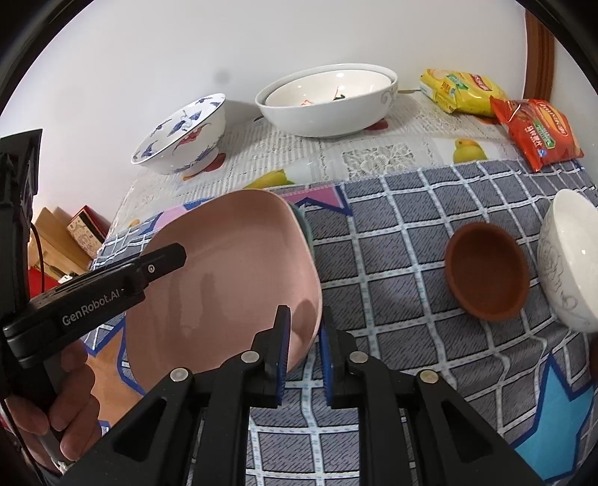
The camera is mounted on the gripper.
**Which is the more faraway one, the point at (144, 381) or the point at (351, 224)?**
point at (351, 224)

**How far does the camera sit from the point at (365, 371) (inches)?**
2.6

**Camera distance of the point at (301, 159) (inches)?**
10.1

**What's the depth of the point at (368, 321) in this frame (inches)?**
5.9

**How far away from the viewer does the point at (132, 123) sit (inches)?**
13.0

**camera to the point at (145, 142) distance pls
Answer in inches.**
11.9

